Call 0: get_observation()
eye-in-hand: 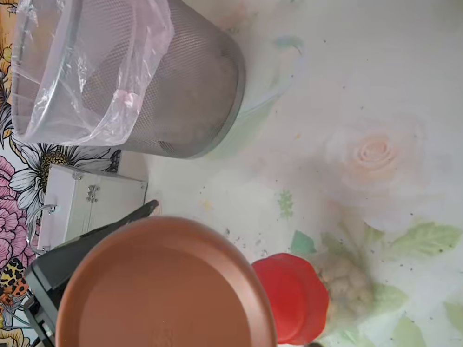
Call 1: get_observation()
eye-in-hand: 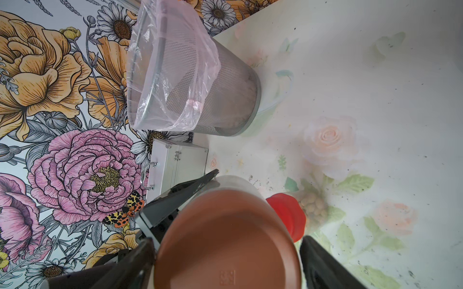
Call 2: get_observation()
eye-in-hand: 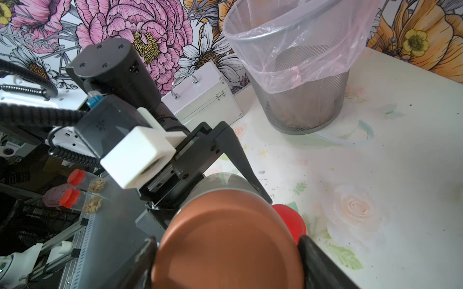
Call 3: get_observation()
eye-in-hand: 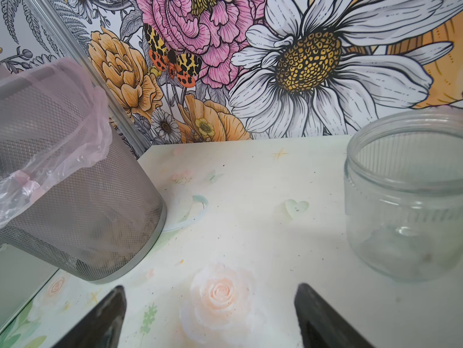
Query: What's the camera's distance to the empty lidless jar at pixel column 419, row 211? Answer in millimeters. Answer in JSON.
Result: {"result_mm": 133}
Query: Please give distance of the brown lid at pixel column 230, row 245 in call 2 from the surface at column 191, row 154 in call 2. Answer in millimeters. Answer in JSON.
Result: {"result_mm": 96}
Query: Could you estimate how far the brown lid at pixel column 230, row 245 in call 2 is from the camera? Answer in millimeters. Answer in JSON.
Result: {"result_mm": 80}
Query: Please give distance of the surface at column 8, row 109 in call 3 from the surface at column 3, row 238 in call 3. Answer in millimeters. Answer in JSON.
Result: {"result_mm": 132}
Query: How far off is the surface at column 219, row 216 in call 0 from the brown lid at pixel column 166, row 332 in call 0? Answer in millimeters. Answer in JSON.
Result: {"result_mm": 399}
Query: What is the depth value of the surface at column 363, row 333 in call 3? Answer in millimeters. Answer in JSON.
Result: {"result_mm": 186}
